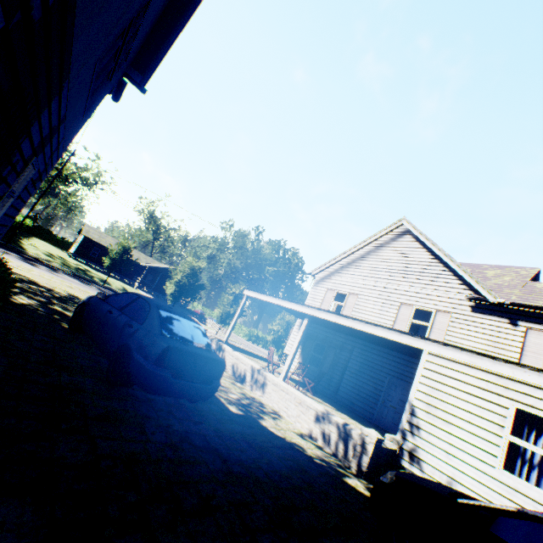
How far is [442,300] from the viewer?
13.2 meters

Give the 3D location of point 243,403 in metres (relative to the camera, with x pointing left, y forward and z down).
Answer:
(0.79, 7.82, 3.80)

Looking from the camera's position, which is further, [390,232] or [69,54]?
[390,232]

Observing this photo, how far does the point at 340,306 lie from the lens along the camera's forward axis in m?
21.5

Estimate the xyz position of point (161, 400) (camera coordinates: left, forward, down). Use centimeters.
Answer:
(215, 530, 253)

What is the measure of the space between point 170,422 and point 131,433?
93 centimetres

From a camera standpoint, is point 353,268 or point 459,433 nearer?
point 459,433

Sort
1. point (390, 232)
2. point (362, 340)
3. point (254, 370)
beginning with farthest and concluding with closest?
point (390, 232)
point (362, 340)
point (254, 370)

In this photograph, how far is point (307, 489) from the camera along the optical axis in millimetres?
4539

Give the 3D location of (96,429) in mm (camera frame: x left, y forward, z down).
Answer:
(2245, 3479, 2027)

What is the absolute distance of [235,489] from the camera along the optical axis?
11.9ft

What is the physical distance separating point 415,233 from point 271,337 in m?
23.5

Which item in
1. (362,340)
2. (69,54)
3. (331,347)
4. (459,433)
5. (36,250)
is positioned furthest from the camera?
(36,250)

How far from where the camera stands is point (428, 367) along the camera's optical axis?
7.86 m

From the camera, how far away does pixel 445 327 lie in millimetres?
12547

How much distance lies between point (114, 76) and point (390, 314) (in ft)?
48.8

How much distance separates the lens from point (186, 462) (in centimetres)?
369

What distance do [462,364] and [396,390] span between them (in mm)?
6291

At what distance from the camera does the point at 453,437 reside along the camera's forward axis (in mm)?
6777

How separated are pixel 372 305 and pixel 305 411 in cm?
914

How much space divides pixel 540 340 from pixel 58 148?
16.5m

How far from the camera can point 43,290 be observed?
10.0 metres

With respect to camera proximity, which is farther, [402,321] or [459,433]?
[402,321]
